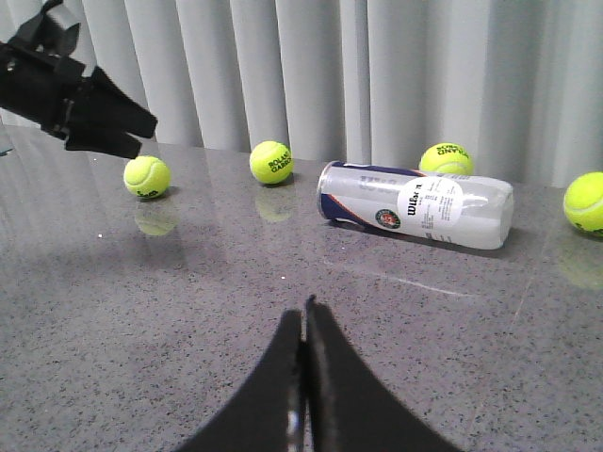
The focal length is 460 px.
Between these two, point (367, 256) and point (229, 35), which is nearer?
point (367, 256)

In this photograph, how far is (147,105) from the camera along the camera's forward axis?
102.6cm

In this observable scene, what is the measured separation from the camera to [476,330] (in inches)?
15.05

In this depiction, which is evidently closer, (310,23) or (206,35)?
(310,23)

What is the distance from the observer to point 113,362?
391 millimetres

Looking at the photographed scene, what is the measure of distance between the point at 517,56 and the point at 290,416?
0.649 m

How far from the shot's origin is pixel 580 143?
1.954 ft

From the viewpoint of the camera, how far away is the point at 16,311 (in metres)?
0.476

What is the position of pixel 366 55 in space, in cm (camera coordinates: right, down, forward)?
(10.2, -23.8, 69.3)

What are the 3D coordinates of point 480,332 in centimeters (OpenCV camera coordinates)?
(14.8, 9.6, 37.9)

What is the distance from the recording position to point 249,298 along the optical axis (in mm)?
456

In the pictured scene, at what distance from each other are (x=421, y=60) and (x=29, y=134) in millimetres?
1090

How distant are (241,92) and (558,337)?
690mm

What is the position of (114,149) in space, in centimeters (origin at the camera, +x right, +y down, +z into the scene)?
(-19.5, -7.0, 49.5)

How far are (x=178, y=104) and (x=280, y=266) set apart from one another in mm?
612

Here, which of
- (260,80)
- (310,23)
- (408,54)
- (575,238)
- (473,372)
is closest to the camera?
(473,372)

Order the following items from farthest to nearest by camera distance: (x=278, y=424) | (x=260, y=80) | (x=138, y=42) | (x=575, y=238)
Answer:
1. (x=138, y=42)
2. (x=260, y=80)
3. (x=575, y=238)
4. (x=278, y=424)

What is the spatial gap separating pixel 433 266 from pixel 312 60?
422 mm

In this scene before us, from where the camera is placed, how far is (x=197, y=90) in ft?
3.041

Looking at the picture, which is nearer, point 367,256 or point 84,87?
point 84,87

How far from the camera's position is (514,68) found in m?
0.610

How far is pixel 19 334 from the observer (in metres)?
0.439

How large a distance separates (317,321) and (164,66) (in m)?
0.953
